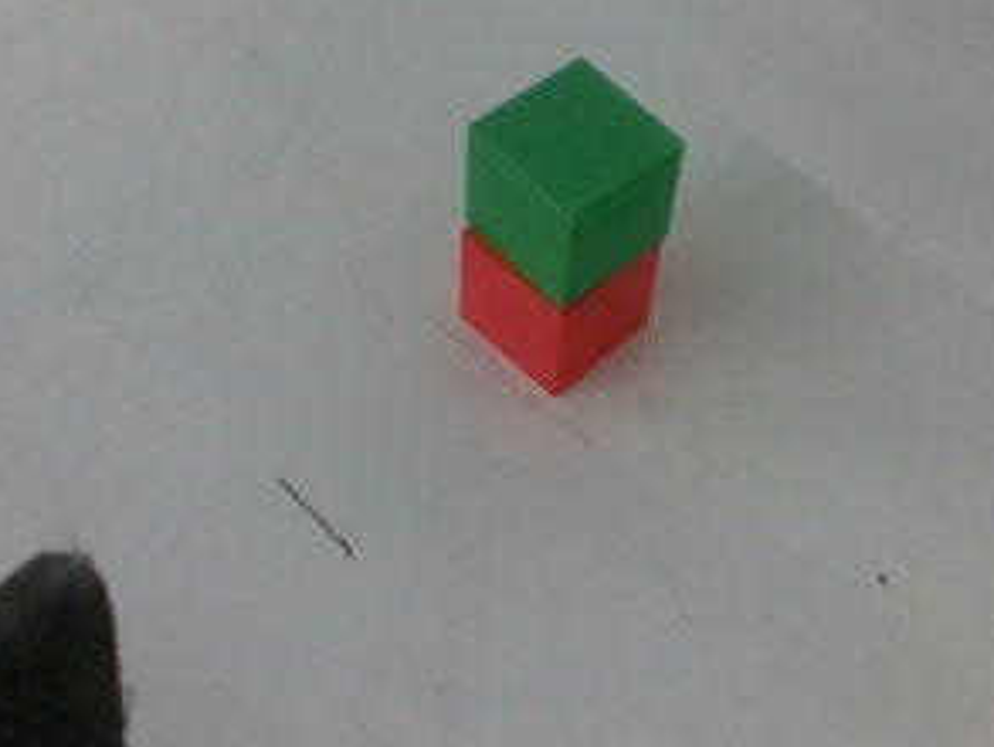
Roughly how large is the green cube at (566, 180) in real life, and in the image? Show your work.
Real size ≈ 6.6 cm
Opposite edges: (497, 250), (639, 108)
Size in the image = sqrt((639 - 497)^2 + (250 - 108)^2) = 201 px
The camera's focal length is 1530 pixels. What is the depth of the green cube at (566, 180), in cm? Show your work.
Distance from the camera = focal length * real size / size in the image = 1530 * 6.6 / 201 = 50.2 cm
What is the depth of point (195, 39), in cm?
64.4
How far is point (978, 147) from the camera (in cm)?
62.9
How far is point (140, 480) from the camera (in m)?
0.524
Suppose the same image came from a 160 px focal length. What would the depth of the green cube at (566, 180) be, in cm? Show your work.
Distance from the camera = focal length * real size / size in the image = 160 * 6.6 / 201 = 5.3 cm
